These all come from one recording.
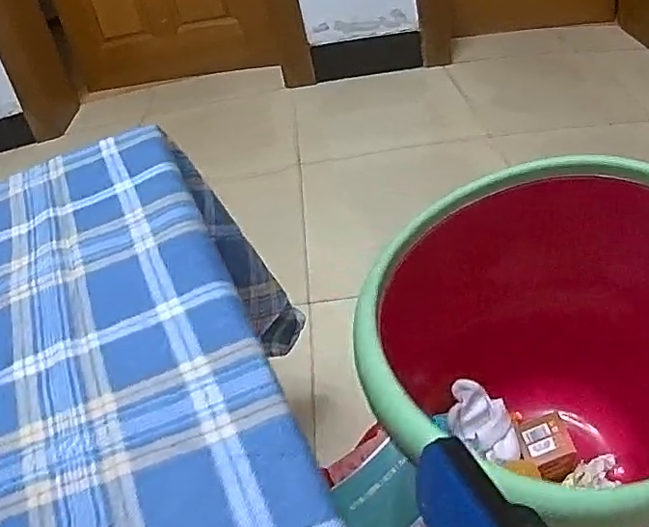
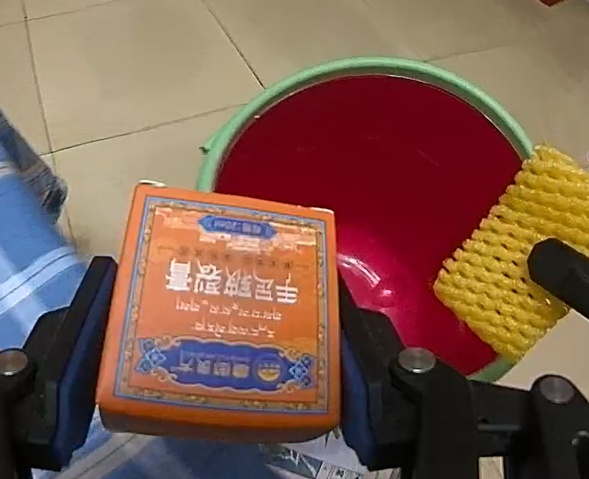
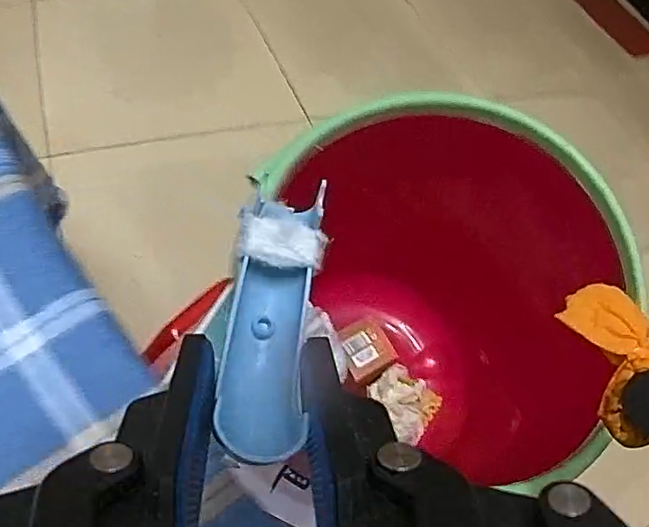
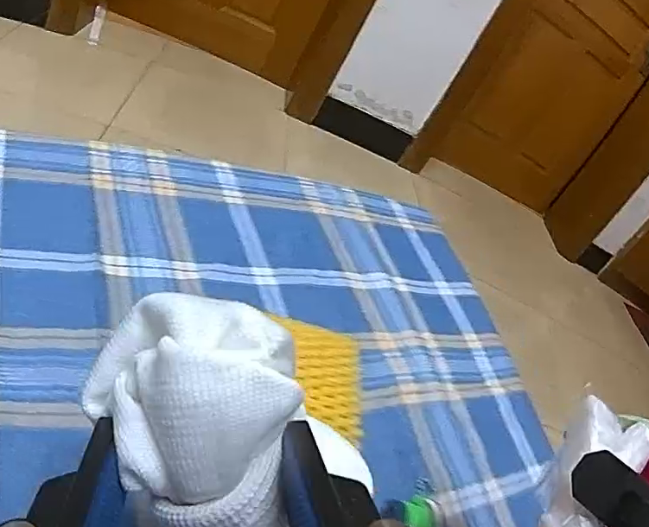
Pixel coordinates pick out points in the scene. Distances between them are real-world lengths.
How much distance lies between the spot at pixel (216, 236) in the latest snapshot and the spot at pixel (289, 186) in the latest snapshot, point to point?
around 9.3 cm

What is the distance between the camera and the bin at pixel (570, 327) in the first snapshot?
around 44.7 cm

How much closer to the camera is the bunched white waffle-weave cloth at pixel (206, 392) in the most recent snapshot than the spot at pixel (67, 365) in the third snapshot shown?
8.6 cm

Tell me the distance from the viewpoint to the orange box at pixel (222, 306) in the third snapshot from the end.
around 8.9 cm

